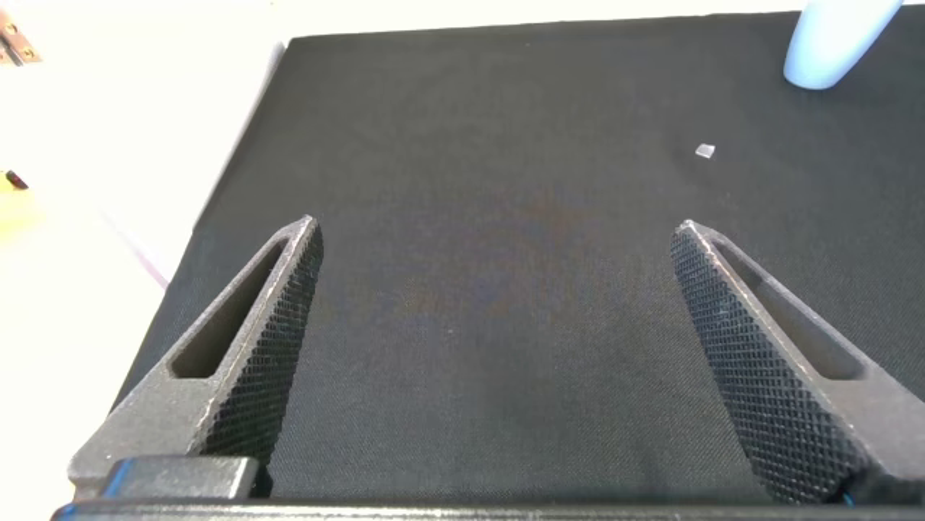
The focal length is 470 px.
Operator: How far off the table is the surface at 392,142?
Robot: It's 0.0 inches up.
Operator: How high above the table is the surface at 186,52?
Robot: Its height is 3.0 inches.
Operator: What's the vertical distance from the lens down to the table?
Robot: It's 11.6 inches up.
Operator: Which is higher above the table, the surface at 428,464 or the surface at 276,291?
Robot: It's the surface at 276,291.
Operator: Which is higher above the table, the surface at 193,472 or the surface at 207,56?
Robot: The surface at 193,472 is higher.
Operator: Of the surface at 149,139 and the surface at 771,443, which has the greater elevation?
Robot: The surface at 771,443 is higher.
